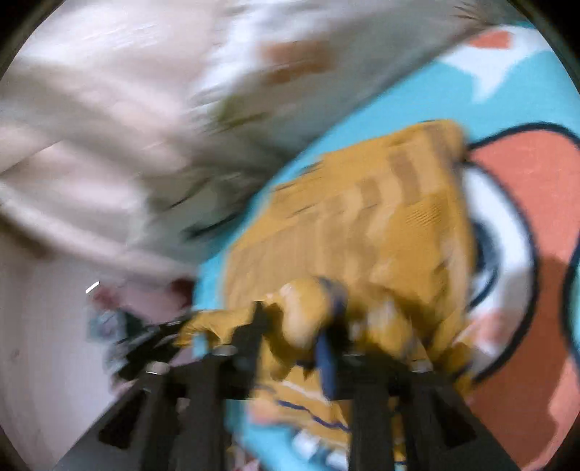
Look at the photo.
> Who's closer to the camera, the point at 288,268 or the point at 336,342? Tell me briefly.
The point at 336,342.
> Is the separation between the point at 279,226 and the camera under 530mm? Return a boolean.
True
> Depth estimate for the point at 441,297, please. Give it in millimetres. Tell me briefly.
Roughly 103mm from the viewpoint.
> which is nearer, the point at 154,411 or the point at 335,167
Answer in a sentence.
I'd say the point at 154,411.
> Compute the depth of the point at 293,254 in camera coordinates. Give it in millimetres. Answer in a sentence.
Its depth is about 244mm.
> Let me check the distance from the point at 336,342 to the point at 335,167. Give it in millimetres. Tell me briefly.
Looks like 185mm.
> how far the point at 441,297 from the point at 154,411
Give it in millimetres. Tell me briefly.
Looks like 143mm.
